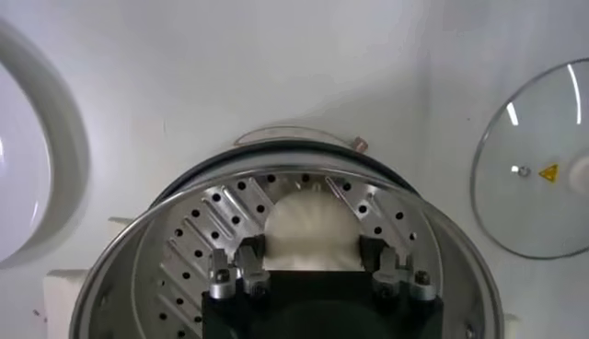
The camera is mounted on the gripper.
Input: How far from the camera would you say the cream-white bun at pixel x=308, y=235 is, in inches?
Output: Looks like 9.1 in.
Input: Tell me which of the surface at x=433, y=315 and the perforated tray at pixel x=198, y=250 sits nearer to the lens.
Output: The surface at x=433, y=315 is the nearer one.
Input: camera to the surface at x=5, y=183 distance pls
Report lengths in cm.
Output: I'd estimate 36.6 cm.
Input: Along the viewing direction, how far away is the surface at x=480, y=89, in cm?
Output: I'd estimate 39.1 cm.
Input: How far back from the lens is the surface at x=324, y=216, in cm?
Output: Close to 23.5 cm.
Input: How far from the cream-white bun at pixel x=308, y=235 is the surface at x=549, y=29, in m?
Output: Estimated: 0.409 m.
